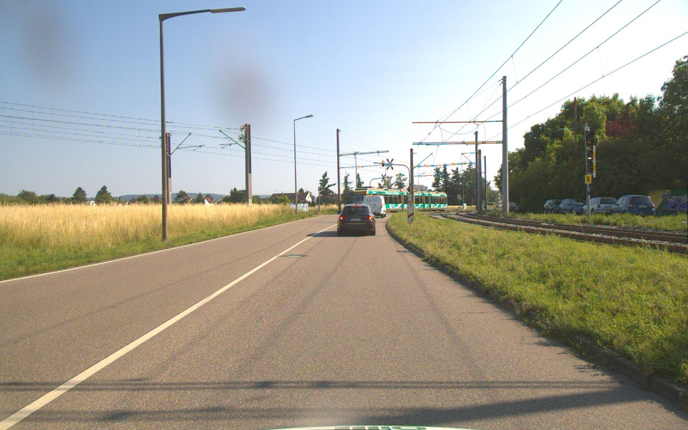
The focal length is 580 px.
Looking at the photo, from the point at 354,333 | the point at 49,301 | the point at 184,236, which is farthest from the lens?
the point at 184,236

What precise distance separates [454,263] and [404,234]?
32.6 feet

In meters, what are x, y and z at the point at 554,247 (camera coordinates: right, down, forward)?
(3.93, 0.65, 11.10)

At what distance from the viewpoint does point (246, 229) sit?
31662mm

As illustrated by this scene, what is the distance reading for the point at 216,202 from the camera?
4154 cm

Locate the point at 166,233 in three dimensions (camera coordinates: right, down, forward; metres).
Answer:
(-7.21, 0.84, 22.78)

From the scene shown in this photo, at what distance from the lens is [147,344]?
6273mm

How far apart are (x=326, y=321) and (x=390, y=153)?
60134 millimetres

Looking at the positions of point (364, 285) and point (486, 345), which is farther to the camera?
point (364, 285)

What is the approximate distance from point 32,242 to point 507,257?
15263 mm

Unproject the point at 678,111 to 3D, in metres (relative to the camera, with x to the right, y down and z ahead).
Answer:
(27.57, -7.97, 48.54)

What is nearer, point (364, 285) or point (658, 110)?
point (364, 285)

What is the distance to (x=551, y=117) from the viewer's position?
7014 cm

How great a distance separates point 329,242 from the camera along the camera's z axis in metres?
22.3

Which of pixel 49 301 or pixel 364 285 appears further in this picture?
pixel 364 285

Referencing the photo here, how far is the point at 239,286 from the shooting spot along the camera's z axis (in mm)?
10680

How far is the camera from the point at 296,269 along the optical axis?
13327 mm

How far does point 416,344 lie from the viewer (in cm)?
628

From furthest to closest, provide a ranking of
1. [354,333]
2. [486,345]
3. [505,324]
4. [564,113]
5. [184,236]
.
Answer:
[564,113] > [184,236] > [505,324] > [354,333] > [486,345]

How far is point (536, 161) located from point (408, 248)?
47440 millimetres

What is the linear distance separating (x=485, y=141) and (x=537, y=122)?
25.6 m

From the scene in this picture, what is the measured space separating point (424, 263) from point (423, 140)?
34.4m

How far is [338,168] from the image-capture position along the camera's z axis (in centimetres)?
7741
